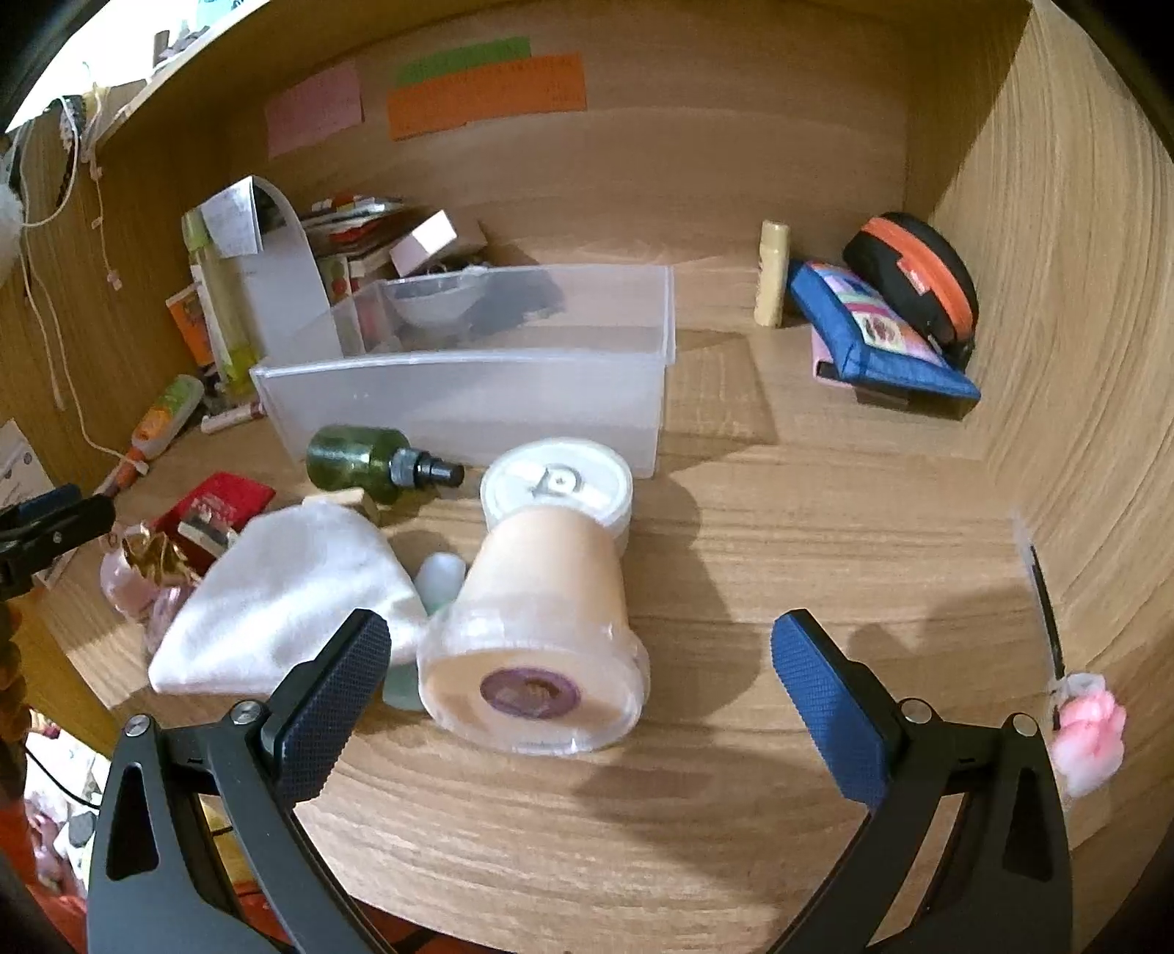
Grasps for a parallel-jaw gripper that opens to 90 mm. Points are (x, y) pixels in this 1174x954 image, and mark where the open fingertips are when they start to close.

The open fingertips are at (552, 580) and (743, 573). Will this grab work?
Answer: No

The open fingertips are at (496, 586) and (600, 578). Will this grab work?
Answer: No

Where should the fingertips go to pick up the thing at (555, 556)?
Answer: [[463, 564], [647, 562]]

